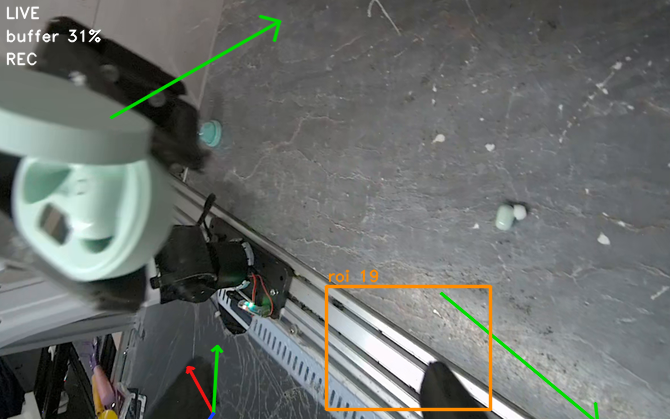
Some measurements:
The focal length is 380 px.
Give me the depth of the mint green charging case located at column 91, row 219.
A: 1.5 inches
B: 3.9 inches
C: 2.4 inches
B
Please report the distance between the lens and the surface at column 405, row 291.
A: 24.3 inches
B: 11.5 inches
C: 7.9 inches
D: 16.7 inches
D
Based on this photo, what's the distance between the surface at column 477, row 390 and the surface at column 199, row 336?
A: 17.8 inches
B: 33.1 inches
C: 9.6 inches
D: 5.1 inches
A
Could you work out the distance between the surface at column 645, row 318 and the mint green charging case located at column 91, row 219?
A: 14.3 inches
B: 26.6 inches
A
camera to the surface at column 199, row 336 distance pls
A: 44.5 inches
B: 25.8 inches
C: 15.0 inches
B
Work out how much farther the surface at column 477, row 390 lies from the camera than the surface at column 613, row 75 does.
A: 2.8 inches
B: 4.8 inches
A
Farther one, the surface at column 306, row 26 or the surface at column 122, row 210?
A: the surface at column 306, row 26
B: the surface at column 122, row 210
A
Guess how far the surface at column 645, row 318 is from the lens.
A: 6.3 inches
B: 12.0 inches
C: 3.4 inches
B
